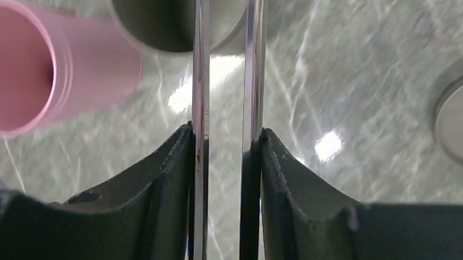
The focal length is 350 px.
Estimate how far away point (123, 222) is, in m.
0.061
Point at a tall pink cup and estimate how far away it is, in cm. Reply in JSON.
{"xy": [38, 65], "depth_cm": 37.9}
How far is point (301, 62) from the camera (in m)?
0.393
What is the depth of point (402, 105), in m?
0.385
